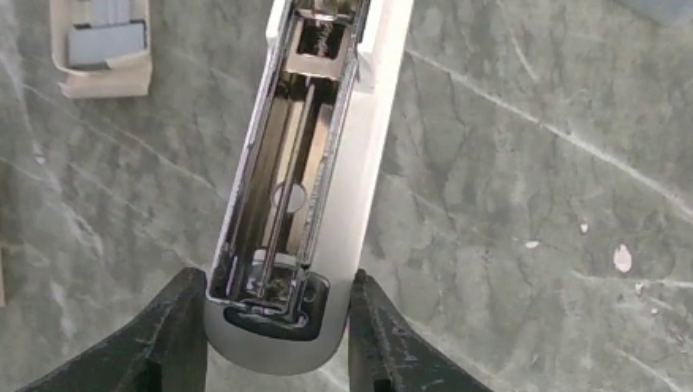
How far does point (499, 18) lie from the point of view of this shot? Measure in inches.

Roughly 9.2 inches from the viewpoint.

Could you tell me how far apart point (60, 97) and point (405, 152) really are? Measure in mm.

approx 120 millimetres

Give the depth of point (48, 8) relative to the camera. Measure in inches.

Depth: 9.3 inches.

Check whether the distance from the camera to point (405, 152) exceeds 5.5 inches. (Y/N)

Y

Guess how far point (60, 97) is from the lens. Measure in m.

0.231 metres or so.

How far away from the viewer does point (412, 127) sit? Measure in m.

It's 0.228 metres away.

